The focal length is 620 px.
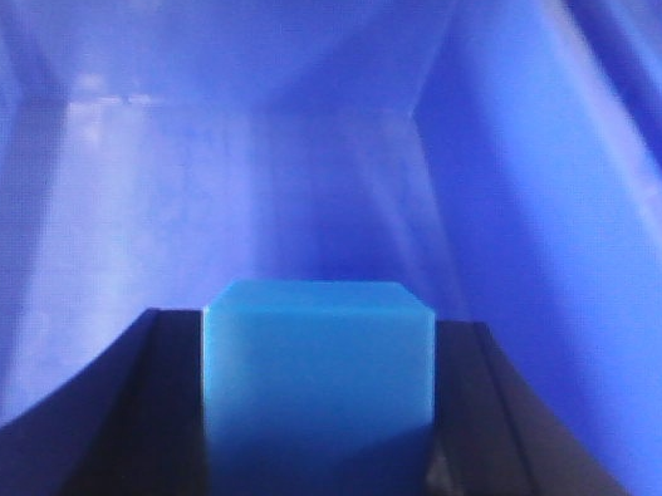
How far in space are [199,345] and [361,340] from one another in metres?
0.03

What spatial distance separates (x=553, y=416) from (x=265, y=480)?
1.63 inches

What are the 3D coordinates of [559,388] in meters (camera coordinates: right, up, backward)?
(0.109, -0.067, -0.310)

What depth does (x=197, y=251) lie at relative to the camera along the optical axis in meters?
0.41

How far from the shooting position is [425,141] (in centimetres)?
48.9

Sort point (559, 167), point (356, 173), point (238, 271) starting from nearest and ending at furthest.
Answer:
point (559, 167) → point (238, 271) → point (356, 173)

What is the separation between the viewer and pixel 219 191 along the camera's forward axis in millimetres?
441

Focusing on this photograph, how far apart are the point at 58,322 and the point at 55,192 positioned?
0.10m

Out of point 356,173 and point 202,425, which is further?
point 356,173

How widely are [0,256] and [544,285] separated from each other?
31.8 cm

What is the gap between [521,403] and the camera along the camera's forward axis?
0.293 ft

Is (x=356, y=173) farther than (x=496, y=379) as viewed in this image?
Yes

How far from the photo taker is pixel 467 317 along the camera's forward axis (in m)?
0.41

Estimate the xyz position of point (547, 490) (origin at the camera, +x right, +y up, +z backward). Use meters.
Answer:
(0.023, -0.026, -0.071)

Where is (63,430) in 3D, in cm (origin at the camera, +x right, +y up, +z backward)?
(-3.2, -2.2, -7.4)

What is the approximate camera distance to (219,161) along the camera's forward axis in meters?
0.46

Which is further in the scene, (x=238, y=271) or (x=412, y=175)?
(x=412, y=175)

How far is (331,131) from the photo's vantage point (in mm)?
497

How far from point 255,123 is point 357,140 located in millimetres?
82

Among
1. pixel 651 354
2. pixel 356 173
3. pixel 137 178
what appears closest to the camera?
pixel 651 354

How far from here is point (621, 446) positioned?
26.7cm

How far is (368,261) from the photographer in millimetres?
427

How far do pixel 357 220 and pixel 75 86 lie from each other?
231 mm
